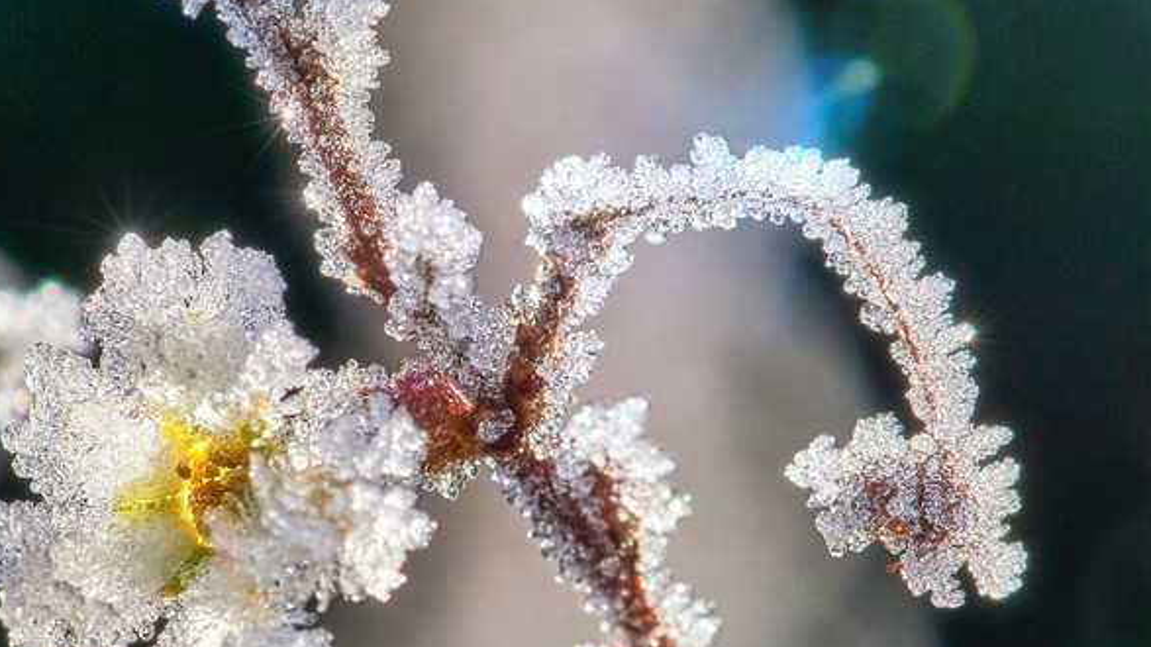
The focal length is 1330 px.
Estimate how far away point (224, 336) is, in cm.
3.8
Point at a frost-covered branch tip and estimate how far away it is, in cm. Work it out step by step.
Position in the image: (897, 302)
Endpoints: (602, 157), (1022, 569)
Size in pixels = √((1022 - 602)² + (569 - 157)²) = 588 px
Real size ≈ 1.7 cm
Depth = focal length · real size / size in pixels = 1330 · 1.7 / 588 = 3.8 cm
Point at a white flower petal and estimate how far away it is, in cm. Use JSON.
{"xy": [73, 579], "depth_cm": 3.8}
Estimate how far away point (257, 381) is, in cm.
3.7
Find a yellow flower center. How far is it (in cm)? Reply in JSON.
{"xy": [193, 491], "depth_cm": 3.9}
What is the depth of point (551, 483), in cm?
3.4
